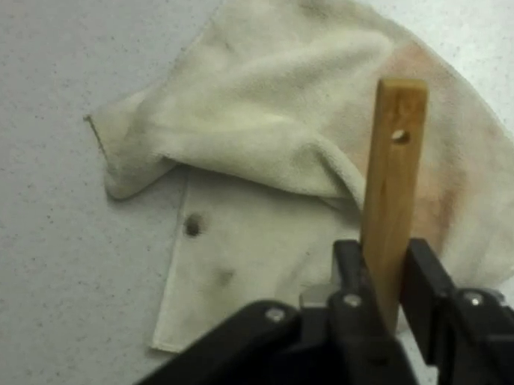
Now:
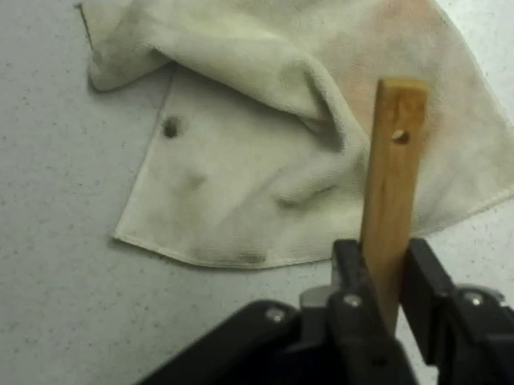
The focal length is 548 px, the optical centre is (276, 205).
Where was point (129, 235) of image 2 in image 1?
[166, 343]
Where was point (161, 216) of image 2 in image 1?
[195, 316]
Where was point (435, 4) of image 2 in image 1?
[438, 59]
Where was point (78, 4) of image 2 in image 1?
[87, 116]
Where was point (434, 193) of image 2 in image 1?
[471, 257]
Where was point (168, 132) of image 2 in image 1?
[191, 231]
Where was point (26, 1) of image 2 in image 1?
[38, 122]
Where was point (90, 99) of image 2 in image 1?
[110, 208]
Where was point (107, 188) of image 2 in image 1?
[138, 295]
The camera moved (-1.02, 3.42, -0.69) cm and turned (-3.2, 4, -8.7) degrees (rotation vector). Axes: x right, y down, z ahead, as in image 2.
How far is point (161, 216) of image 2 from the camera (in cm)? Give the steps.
In image 1: (195, 316)
Lens distortion: small
Corrected for the turn = (195, 316) rotated by (3.2, -4, 8.7) degrees = (143, 269)
Shift in y = 269 − 216 = 53 px
Pixels from centre = 269 − 205 = 64 px
Depth = (focal length × move down − pixels from centre × move ahead) / shift = (548 × 3.42 − 64 × (-0.69)) / 53 = (1874.16 − (-44.16)) / 53 = 1918.32 / 53 = 36.2 cm
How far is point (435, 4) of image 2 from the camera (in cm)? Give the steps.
In image 1: (438, 59)
Lens distortion: small
Corrected for the turn = (438, 59) rotated by (3.2, -4, 8.7) degrees = (422, 52)
Shift in y = 52 − 4 = 48 px
Pixels from centre = 52 − 205 = -153 px
Depth = (focal length × move down − pixels from centre × move ahead) / shift = (548 × 3.42 − (-153) × (-0.69)) / 48 = (1874.16 − 105.57) / 48 = 1768.59 / 48 = 36.8 cm
